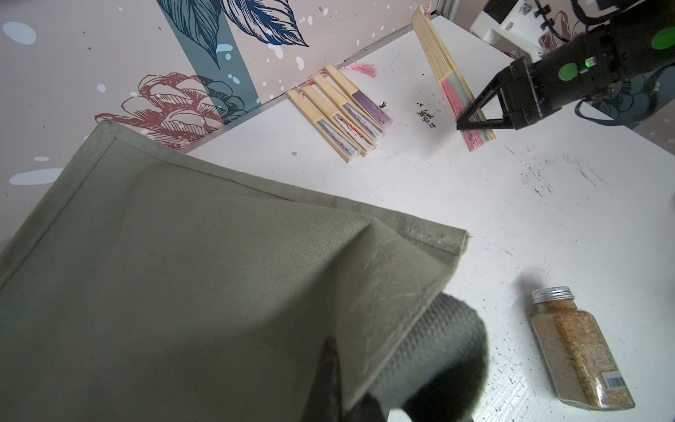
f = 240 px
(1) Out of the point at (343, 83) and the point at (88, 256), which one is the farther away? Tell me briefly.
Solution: The point at (343, 83) is further away.
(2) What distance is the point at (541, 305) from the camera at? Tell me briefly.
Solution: The camera is 31.0 centimeters from the point at (541, 305).
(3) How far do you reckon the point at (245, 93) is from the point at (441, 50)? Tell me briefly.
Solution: The distance is about 37.1 centimeters.
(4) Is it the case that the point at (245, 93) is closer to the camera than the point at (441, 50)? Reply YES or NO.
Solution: NO
